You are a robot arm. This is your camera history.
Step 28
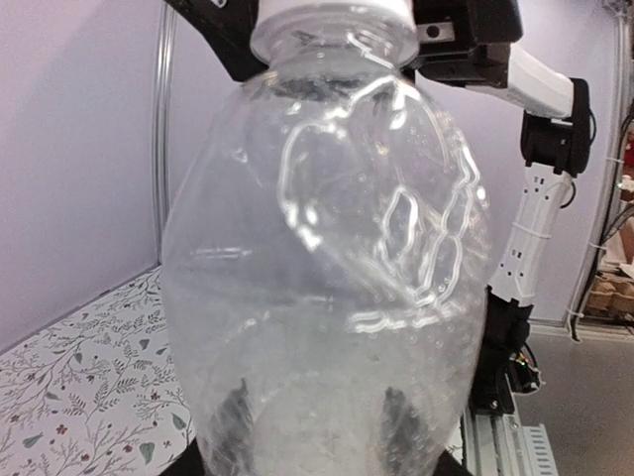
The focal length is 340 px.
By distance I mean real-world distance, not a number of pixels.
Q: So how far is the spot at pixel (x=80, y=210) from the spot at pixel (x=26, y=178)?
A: 15 centimeters
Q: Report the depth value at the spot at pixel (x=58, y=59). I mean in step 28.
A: 44 centimeters
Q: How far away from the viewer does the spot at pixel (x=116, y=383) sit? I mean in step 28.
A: 40 centimeters
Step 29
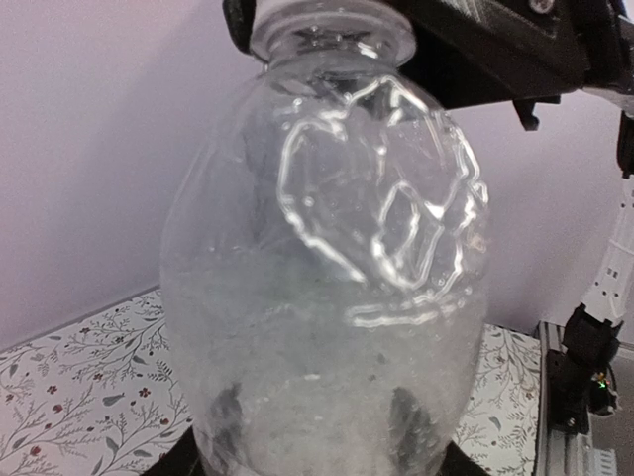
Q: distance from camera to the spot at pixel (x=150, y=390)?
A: 38 centimeters
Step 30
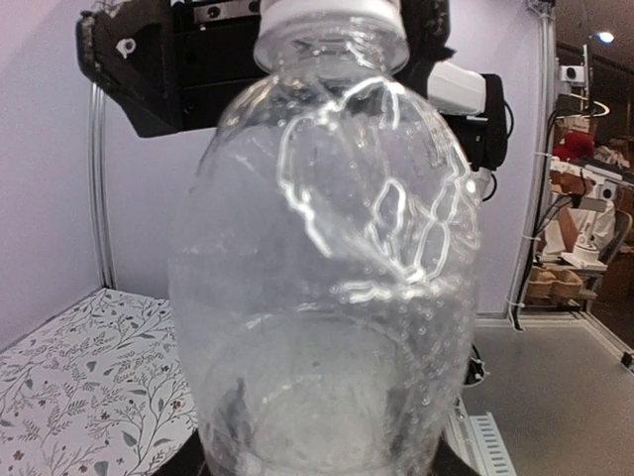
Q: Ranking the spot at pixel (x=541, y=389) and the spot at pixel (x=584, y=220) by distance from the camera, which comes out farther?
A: The spot at pixel (x=584, y=220)
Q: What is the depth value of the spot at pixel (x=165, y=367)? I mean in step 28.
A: 45 centimeters
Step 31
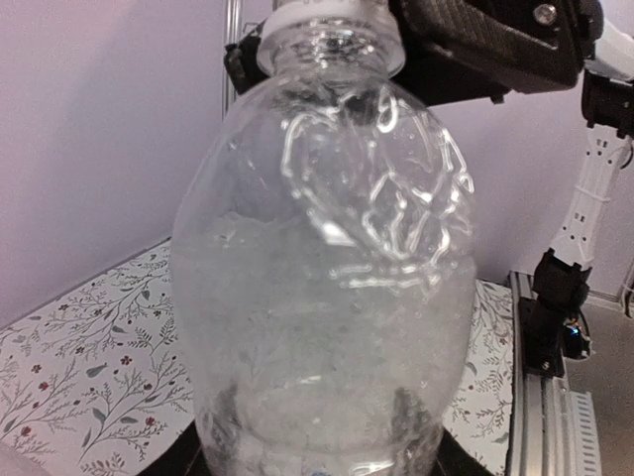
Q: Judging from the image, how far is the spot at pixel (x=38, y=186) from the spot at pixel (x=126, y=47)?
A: 31 centimeters
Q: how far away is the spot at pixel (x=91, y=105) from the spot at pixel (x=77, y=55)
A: 10 centimeters
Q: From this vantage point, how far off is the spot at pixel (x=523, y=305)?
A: 52 centimeters
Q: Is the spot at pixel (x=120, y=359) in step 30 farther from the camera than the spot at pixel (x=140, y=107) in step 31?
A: No
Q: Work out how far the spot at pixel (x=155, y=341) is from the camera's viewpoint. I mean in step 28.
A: 51 centimeters
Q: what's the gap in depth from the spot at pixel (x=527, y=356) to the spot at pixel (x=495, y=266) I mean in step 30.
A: 14 centimeters
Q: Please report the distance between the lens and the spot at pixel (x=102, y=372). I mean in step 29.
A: 39 centimeters
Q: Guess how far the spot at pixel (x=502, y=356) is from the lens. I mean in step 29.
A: 49 centimeters
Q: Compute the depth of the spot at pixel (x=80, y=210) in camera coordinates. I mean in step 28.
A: 58 centimeters
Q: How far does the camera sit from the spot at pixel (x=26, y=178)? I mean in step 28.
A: 44 centimeters
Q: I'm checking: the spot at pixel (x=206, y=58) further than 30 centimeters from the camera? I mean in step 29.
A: Yes
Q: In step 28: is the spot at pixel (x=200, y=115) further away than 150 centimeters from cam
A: No
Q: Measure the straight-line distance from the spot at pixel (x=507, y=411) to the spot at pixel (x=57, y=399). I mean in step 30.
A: 67 centimeters
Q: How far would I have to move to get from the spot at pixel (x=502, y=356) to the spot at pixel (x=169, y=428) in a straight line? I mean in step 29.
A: 52 centimeters
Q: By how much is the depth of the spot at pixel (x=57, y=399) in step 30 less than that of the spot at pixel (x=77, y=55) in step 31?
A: 7 centimeters
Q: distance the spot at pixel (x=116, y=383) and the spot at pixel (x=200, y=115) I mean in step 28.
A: 60 centimeters
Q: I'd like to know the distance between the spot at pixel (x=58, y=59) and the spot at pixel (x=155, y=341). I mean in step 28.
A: 55 centimeters
